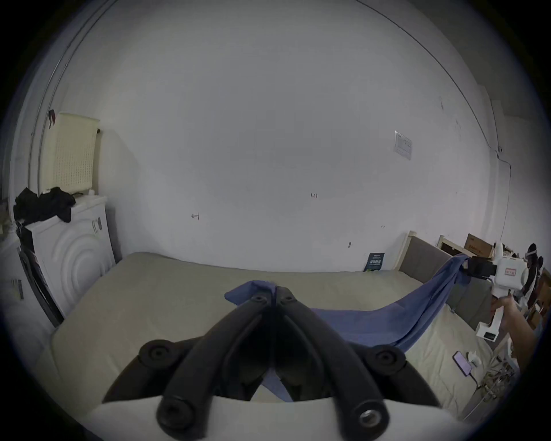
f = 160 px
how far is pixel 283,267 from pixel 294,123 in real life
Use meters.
0.839 meters
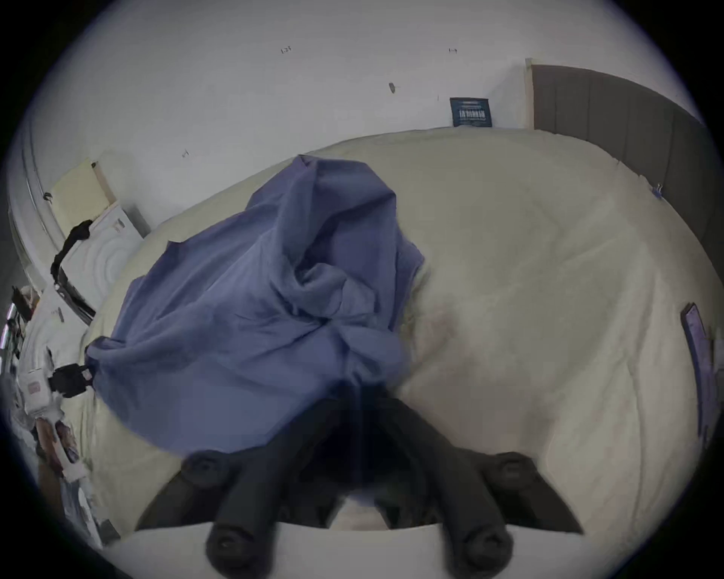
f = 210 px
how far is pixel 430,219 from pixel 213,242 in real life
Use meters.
0.293 meters
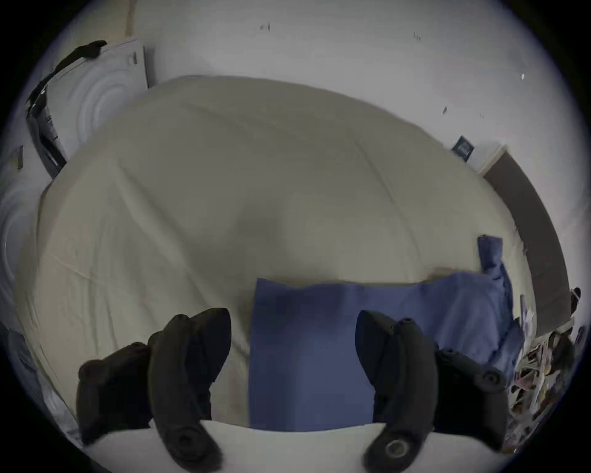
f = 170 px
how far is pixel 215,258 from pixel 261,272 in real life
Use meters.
0.045 meters
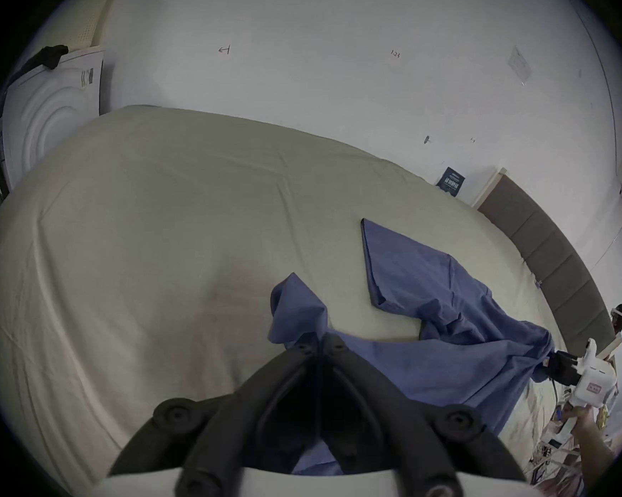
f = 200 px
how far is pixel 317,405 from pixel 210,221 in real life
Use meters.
0.227 meters
